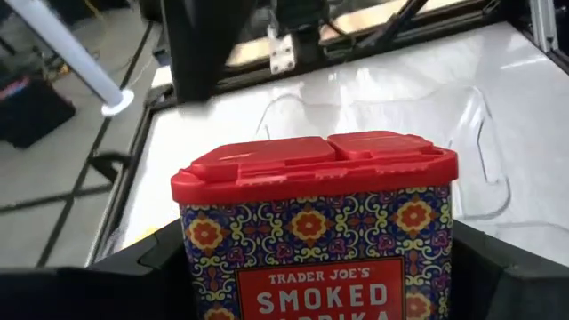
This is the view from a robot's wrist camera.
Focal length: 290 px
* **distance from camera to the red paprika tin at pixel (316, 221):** 6cm
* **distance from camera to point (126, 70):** 272cm
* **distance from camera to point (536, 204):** 32cm
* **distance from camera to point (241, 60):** 65cm
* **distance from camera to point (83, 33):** 359cm
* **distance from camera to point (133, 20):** 342cm
